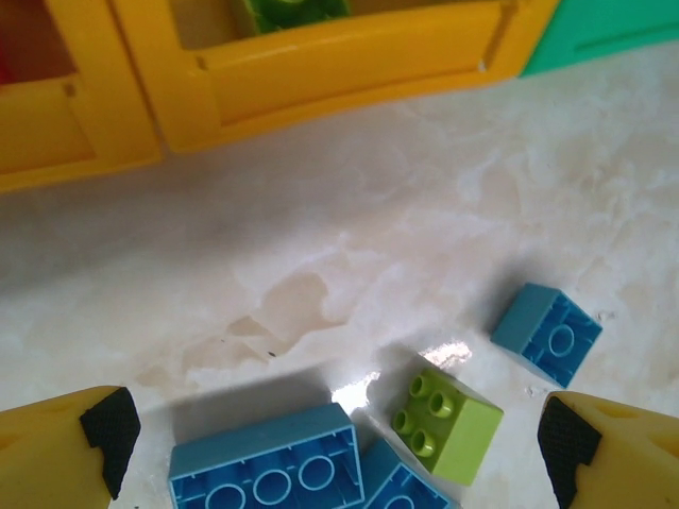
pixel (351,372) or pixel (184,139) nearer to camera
pixel (184,139)
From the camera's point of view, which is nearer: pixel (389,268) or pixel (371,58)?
pixel (371,58)
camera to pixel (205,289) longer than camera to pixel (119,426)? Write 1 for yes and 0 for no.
1
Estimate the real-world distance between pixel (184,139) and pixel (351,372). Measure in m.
around 0.11 meters
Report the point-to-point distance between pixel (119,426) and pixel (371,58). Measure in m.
around 0.11 meters
